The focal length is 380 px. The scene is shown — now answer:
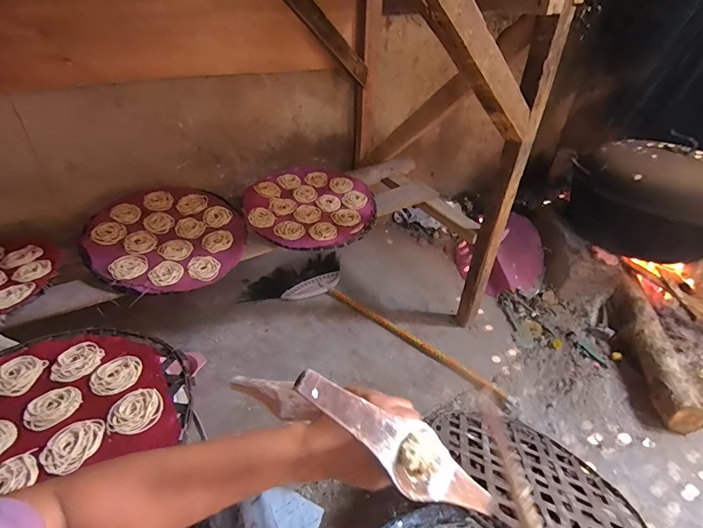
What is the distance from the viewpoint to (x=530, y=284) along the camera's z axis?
1.330 m

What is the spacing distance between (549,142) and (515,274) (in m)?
1.088

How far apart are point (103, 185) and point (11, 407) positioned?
2.405 ft

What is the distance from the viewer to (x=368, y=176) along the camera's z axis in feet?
4.152

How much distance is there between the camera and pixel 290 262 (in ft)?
4.816

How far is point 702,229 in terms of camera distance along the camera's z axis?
1.047 m

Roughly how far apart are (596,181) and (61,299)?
59.67 inches

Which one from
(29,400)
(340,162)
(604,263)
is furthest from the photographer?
(340,162)

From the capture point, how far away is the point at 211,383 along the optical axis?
1.014m

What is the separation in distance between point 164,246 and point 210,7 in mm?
567

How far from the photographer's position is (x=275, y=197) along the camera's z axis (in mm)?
1069

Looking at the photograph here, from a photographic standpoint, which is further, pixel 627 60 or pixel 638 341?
pixel 627 60

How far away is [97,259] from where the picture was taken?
827 millimetres

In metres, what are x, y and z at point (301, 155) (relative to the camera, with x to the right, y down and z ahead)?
(-0.174, -0.381, 1.323)

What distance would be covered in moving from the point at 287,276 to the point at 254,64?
69.9 cm

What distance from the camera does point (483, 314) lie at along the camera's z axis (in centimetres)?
125.7

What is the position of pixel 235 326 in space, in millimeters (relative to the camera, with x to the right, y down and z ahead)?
(-367, 198, 1195)

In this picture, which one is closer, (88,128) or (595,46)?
(88,128)

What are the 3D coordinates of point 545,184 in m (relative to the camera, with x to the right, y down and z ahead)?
(0.964, -0.394, 1.871)

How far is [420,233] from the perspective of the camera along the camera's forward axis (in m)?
1.639

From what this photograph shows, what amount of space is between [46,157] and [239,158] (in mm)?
507

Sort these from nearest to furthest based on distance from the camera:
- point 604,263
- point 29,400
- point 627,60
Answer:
point 29,400
point 604,263
point 627,60
